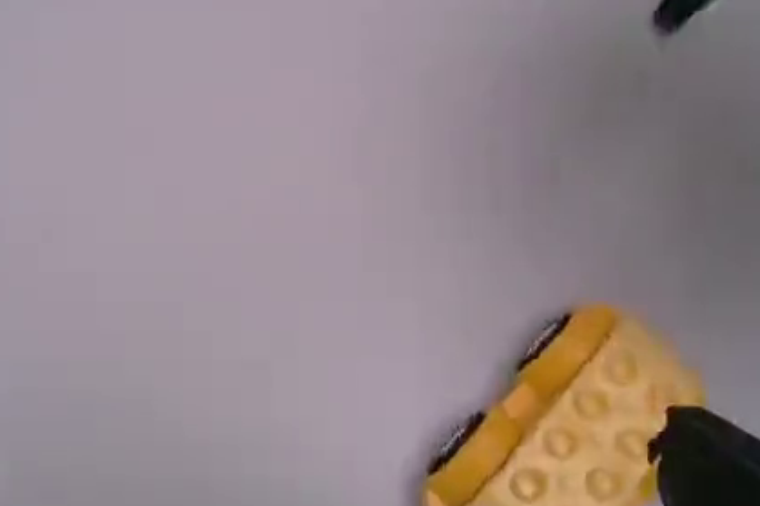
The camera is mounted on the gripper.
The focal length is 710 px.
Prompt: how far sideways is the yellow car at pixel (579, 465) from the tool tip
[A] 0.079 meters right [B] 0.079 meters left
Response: [A] 0.079 meters right

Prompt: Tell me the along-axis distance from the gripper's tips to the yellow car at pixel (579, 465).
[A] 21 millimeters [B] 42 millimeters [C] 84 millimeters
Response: [C] 84 millimeters

